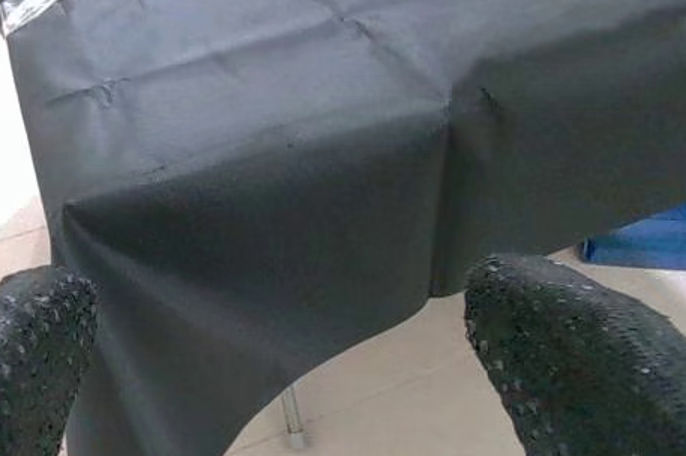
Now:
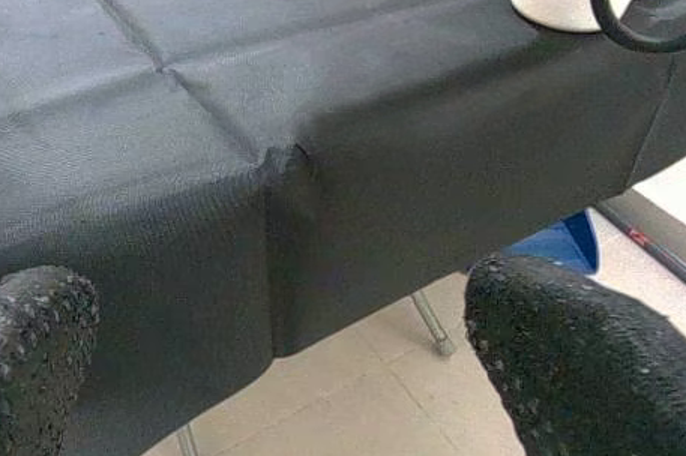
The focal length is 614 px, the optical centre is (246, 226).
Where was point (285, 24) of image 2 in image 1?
out of view
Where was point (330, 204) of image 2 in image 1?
[507, 146]
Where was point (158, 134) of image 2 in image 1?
[348, 74]
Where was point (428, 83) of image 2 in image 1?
[608, 33]
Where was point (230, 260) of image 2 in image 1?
[411, 192]
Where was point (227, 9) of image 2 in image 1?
out of view
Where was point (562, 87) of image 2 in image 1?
out of view
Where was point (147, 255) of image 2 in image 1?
[342, 180]
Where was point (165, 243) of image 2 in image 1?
[358, 170]
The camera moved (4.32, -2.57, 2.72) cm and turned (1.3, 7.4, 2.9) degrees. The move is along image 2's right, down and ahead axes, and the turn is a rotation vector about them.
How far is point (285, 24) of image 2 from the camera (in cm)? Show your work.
Match in image 1: out of view, so can't triangulate
Depth by eye ≈ 32.1 cm
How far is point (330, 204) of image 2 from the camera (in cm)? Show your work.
Match in image 1: (507, 146)
Lens distortion: small
Without the rotation = (507, 146) rotated by (-1.3, -7.4, -2.9) degrees = (413, 153)
Parallax in x = 413 − 330 = 83 px
Pixels from centre = 413 − 246 = 167 px
Depth = (focal length × move right − pixels from centre × move ahead) ÷ parallax = (614 × 4.32 − 167 × 2.72) ÷ 83 = (2652.48 − 454.24) ÷ 83 = 2198.24 ÷ 83 = 26.5 cm
